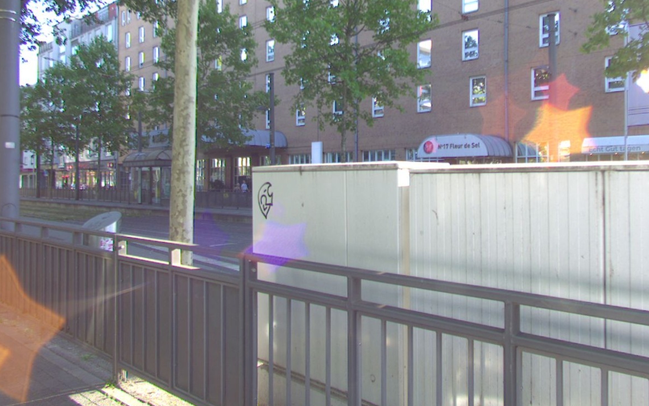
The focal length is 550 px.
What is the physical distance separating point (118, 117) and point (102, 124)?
3.79 ft

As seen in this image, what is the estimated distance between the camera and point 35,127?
4532 cm

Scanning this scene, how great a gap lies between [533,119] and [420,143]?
7544 mm

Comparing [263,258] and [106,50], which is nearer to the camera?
[263,258]

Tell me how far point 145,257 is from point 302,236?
7.14 m

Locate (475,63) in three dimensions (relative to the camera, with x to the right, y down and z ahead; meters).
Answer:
(8.89, -7.97, 31.66)

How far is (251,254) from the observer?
12.5 meters

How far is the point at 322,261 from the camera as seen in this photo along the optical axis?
1144 cm

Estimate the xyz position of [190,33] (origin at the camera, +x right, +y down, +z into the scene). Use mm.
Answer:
(-1031, -1272, 4227)

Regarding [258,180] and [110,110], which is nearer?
[258,180]

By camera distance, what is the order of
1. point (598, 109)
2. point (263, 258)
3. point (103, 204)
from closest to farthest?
point (263, 258), point (598, 109), point (103, 204)

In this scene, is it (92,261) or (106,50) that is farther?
(106,50)

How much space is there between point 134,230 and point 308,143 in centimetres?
2352

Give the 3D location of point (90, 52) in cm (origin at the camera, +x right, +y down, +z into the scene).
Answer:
(-1633, -1021, 3878)

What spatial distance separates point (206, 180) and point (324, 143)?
16.3 m

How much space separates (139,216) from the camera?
28233 millimetres

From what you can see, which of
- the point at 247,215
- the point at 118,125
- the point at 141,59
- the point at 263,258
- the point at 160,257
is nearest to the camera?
the point at 247,215

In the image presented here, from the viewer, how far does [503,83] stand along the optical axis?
3035 centimetres

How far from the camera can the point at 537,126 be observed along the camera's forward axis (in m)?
29.0

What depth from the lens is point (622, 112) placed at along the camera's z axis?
84.9 ft

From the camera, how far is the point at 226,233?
734 inches

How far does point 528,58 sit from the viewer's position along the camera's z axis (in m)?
29.3

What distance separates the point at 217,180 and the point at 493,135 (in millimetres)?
28601
